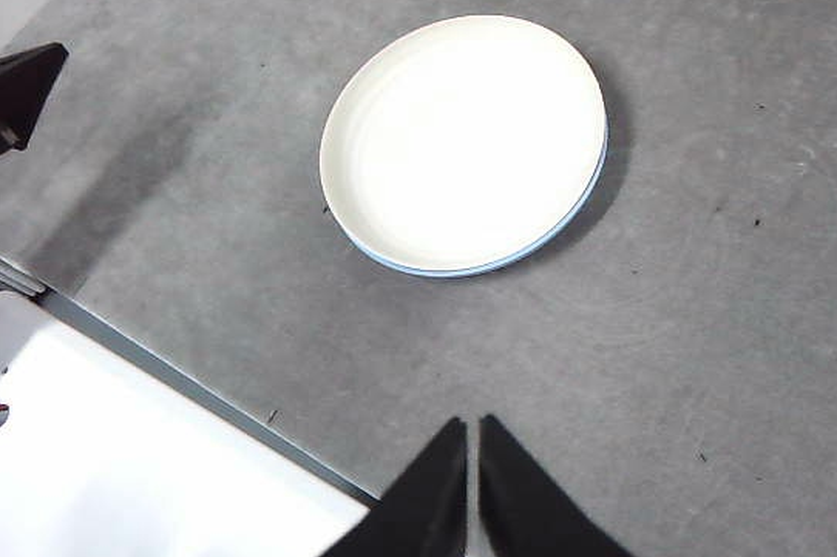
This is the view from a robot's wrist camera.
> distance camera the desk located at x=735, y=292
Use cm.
Depth: 41.1 centimeters.
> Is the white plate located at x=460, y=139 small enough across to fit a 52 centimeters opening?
Yes
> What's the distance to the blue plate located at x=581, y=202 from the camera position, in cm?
It's roughly 43.8 centimeters from the lens.
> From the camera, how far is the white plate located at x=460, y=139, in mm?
The white plate located at x=460, y=139 sits about 506 millimeters away.
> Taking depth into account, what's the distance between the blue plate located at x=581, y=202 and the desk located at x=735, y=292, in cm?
It's about 10.6 centimeters.
